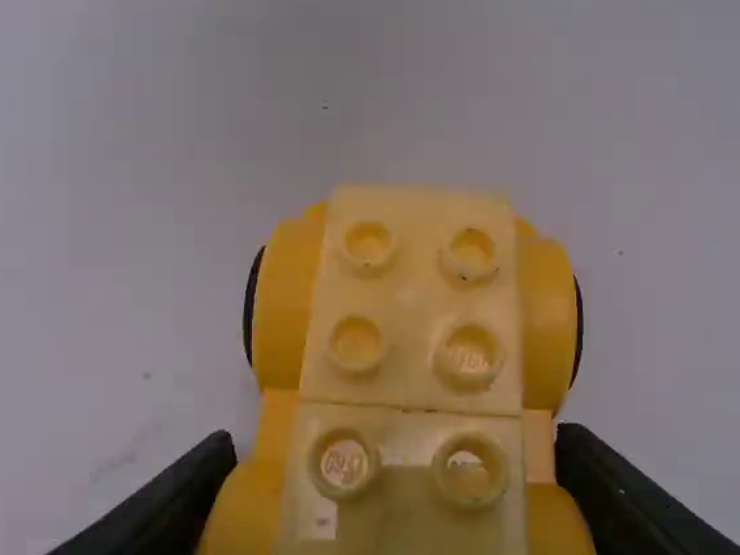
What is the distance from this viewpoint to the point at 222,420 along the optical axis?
0.358 ft

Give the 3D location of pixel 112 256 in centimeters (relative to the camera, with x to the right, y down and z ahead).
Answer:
(-6.3, -0.5, 12.7)

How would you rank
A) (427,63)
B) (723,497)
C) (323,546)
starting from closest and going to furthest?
(323,546)
(723,497)
(427,63)

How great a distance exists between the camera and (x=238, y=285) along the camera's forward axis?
12.4cm

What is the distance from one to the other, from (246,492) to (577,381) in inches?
2.95

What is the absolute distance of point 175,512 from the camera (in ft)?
0.23

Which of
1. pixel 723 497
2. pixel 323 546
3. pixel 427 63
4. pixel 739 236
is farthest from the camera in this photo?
pixel 427 63

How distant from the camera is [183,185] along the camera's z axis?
0.14 m

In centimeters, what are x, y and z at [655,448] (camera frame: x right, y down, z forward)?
(6.1, 3.6, 10.6)

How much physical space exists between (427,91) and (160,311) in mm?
98

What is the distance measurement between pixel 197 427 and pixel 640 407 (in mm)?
96

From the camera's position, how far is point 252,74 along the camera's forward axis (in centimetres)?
15.7

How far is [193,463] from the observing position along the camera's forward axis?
3.09 inches

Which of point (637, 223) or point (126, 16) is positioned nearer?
point (637, 223)

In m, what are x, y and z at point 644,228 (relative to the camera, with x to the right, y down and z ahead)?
(0.073, -0.013, 0.131)

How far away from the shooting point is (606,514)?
0.227 ft

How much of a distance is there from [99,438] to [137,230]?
0.167ft

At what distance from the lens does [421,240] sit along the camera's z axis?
83 millimetres

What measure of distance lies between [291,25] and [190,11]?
3.5 centimetres

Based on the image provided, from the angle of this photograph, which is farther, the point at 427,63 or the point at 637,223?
the point at 427,63

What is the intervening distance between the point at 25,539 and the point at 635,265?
0.14m

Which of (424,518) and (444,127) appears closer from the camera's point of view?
(424,518)

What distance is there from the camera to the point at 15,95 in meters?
0.15
